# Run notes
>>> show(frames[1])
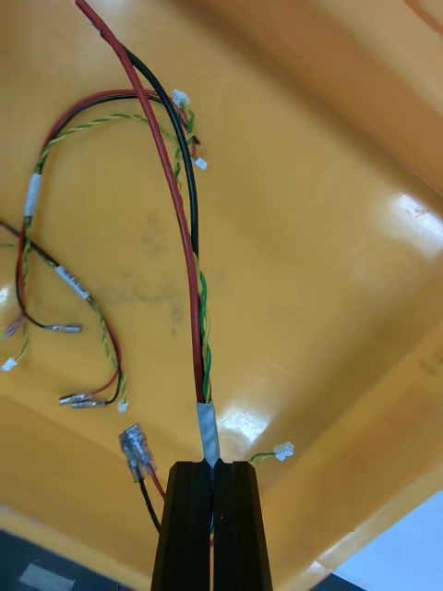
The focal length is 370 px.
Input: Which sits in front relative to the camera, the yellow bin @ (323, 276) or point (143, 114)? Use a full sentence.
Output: In the depth comparison of the yellow bin @ (323, 276) and point (143, 114), the closer one is point (143, 114).
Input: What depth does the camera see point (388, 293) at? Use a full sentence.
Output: Relative to the camera, point (388, 293) sits at a depth of 0.209 m.
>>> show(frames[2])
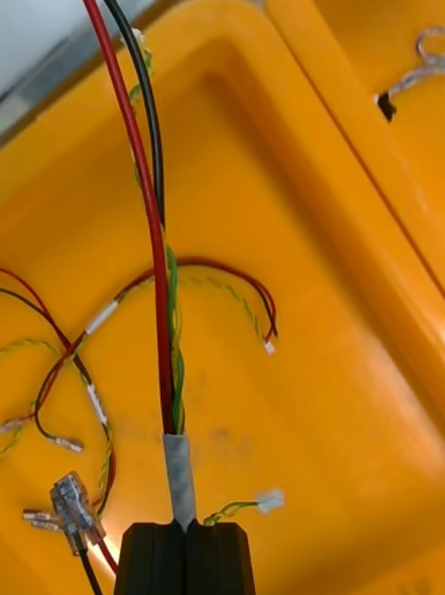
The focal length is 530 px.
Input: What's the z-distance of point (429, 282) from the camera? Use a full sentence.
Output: Point (429, 282) sits 0.221 m from the camera.
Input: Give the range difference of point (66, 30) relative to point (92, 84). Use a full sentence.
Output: How much farther point (66, 30) is than point (92, 84) from the camera: 0.050 m.
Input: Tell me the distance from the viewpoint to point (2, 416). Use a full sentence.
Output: Point (2, 416) appears at a camera distance of 0.301 m.
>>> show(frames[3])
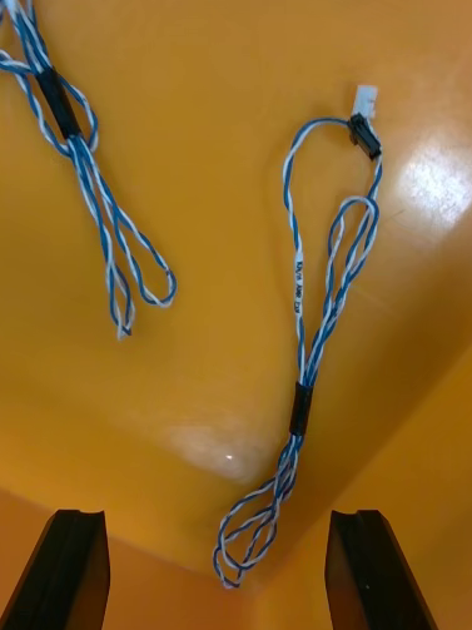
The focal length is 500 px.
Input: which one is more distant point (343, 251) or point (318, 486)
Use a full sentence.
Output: Between point (343, 251) and point (318, 486), the object deeper in the scene is point (318, 486).
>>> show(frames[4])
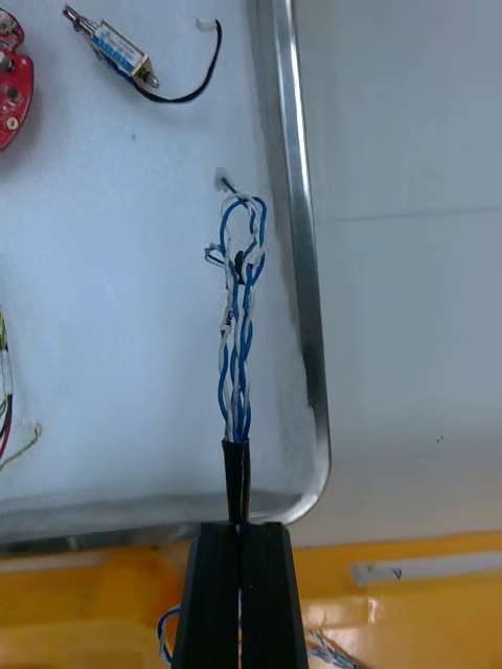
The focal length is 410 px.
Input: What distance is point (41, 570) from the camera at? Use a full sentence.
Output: Measured from the camera, point (41, 570) is 0.254 m away.
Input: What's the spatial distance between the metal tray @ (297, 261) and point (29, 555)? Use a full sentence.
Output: The estimated distance from point (29, 555) to the metal tray @ (297, 261) is 0.212 m.
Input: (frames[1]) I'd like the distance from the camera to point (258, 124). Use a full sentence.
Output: Point (258, 124) appears at a camera distance of 0.179 m.
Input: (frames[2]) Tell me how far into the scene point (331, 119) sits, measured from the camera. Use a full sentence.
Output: Seen from the camera, point (331, 119) lies at a depth of 0.203 m.
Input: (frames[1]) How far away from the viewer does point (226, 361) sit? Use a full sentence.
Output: Point (226, 361) lies at roughly 0.231 m from the camera.
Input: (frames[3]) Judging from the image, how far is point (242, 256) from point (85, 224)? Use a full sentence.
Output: A straight line from point (242, 256) to point (85, 224) would be 0.048 m long.
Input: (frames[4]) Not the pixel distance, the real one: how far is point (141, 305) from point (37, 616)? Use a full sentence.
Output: distance from point (141, 305) to point (37, 616) is roughly 0.163 m
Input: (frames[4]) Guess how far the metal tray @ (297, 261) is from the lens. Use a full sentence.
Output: The camera is separated from the metal tray @ (297, 261) by 0.214 m.
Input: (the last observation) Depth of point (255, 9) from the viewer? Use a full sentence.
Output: Along the camera's viewing axis, point (255, 9) is 0.220 m out.
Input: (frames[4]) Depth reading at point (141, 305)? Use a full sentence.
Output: Judging by eye, point (141, 305) is 0.238 m from the camera.
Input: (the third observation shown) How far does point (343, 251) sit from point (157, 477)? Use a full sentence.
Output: The distance separating point (157, 477) and point (343, 251) is roughly 0.107 m.
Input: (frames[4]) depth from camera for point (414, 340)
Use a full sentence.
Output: In camera coordinates, point (414, 340) has a depth of 0.251 m.
